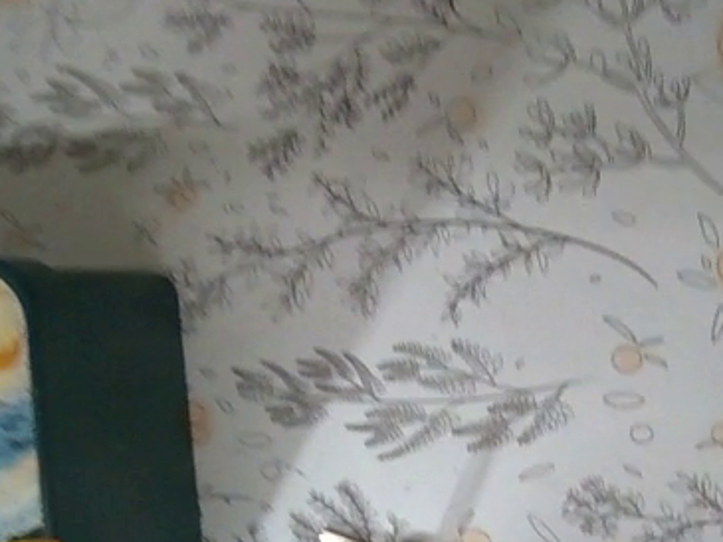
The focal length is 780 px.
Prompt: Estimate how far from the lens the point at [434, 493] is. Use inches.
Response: 9.4 in.

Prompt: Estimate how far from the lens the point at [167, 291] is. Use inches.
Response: 10.0 in.

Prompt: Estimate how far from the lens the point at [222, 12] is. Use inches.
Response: 10.1 in.

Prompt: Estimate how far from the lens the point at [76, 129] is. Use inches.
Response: 10.6 in.

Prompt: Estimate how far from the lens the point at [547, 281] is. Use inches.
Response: 9.1 in.

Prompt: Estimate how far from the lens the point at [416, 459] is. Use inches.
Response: 9.5 in.

